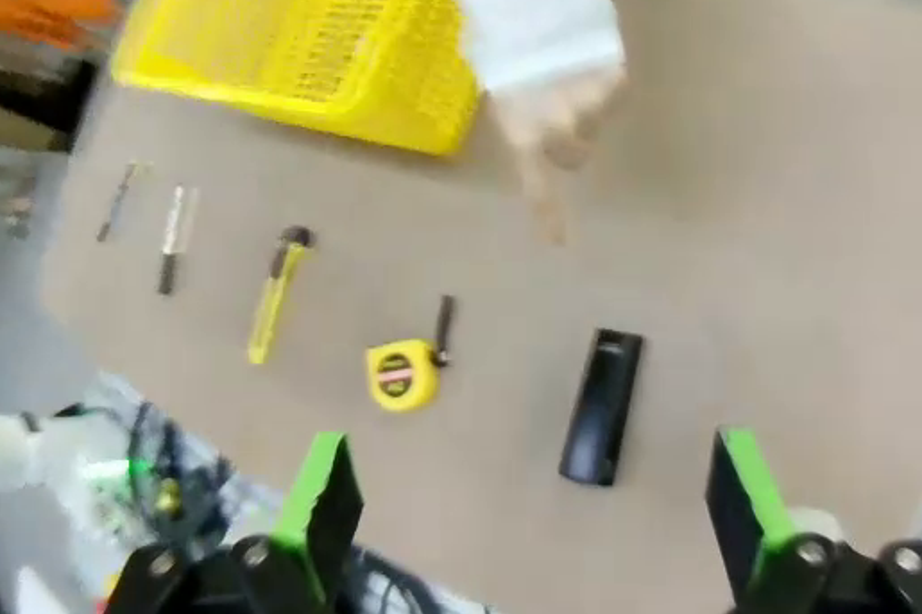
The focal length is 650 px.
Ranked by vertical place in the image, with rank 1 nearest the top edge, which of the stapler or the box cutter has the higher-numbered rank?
the stapler

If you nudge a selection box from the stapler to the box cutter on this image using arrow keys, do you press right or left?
left

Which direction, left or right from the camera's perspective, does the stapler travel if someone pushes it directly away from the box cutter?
right

